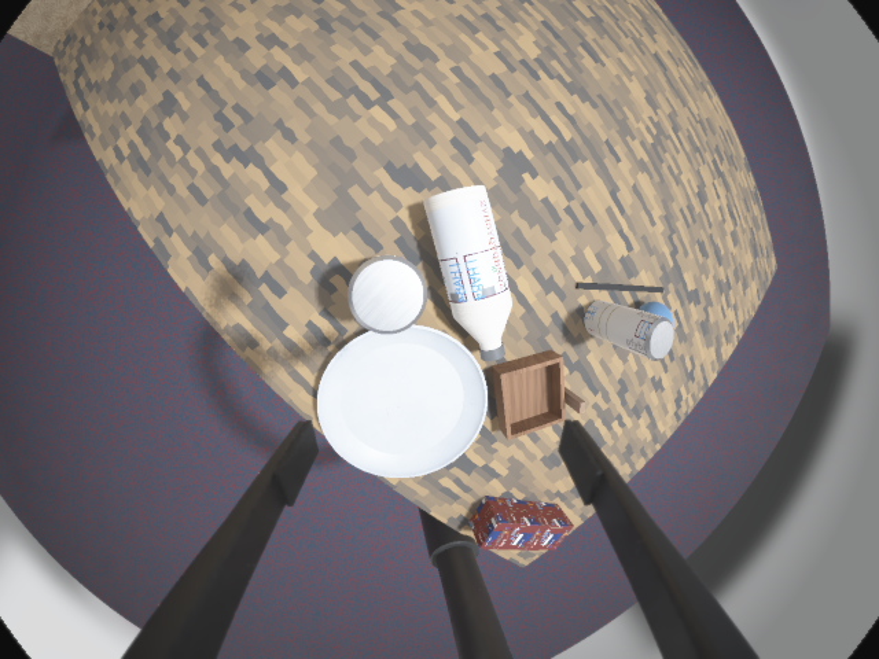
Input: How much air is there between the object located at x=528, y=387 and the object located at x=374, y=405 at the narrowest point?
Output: 17 mm.
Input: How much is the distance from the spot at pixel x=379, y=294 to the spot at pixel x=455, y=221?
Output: 114 mm.
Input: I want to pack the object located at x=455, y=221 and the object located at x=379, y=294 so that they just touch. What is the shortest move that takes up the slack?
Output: 31 mm.
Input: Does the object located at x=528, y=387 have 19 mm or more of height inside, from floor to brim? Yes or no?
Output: Yes.
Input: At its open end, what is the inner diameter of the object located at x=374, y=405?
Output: 208 mm.
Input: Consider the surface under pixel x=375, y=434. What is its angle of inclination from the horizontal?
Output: 0°.
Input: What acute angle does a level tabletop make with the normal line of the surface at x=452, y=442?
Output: 57°.
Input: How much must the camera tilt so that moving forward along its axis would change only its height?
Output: 17°.
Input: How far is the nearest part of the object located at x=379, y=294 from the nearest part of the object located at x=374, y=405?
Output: 13 mm.
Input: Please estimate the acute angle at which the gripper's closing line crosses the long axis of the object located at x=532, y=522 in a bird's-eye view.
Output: 23°.
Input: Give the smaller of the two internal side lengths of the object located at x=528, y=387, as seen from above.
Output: 79 mm.
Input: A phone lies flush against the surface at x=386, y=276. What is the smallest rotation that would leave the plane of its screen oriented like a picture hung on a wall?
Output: 90°.
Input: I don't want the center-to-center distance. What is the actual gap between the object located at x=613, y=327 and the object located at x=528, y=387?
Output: 62 mm.
